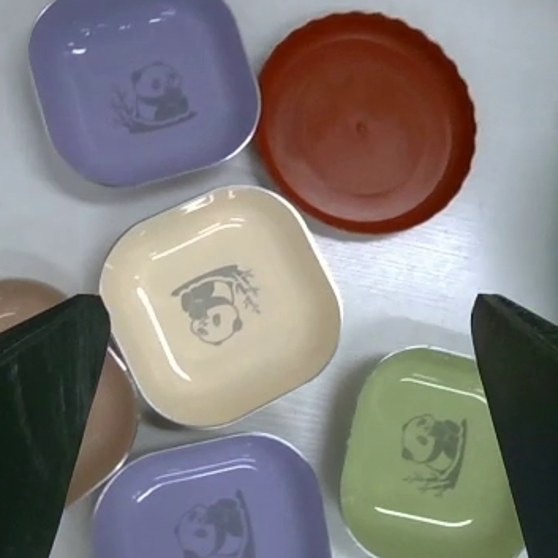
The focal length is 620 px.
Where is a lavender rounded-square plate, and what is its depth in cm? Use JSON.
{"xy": [143, 76], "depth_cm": 44.7}
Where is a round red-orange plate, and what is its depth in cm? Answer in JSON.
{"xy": [367, 111], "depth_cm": 47.7}
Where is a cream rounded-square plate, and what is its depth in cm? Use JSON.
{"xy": [217, 290], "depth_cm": 43.4}
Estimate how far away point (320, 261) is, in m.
0.42
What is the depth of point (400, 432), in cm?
44.4
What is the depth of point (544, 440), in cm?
10.8
